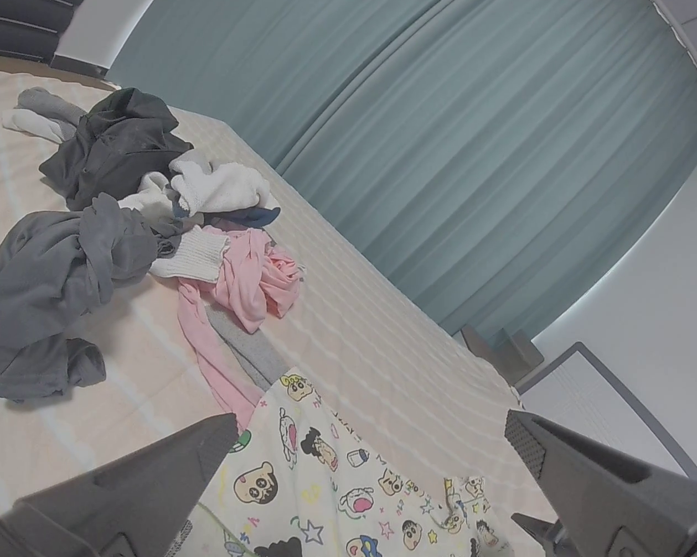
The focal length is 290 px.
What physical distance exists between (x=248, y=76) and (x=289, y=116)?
35.6 centimetres

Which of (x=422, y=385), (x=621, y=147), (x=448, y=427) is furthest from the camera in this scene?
(x=621, y=147)

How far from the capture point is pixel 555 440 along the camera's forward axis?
0.192 feet

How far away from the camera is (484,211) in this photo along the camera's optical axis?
4.375ft

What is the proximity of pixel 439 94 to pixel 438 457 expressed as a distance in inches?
57.52

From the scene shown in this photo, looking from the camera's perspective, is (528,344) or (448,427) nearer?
(448,427)

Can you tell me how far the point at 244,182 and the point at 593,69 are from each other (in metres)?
1.830

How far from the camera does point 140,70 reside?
1394 millimetres

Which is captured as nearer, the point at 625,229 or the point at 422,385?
the point at 422,385

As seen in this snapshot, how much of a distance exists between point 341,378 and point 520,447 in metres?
0.447

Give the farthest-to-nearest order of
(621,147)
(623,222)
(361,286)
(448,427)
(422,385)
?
(623,222) → (621,147) → (361,286) → (422,385) → (448,427)

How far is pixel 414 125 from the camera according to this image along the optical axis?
4.154 ft

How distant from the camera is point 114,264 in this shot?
0.727 feet

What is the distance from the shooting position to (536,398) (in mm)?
1164

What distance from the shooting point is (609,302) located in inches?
46.01

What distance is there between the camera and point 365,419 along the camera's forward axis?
453 millimetres

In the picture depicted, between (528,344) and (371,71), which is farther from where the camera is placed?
(528,344)

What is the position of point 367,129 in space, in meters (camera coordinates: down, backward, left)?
(-0.734, -1.311, -0.088)

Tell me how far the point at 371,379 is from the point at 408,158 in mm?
1127

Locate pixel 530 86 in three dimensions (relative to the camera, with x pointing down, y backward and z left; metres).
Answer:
(-0.972, -1.095, -0.898)

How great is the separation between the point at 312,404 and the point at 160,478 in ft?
1.134

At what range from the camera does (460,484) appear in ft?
1.475

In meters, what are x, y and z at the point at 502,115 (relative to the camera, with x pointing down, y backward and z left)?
(-0.805, -1.172, -0.747)
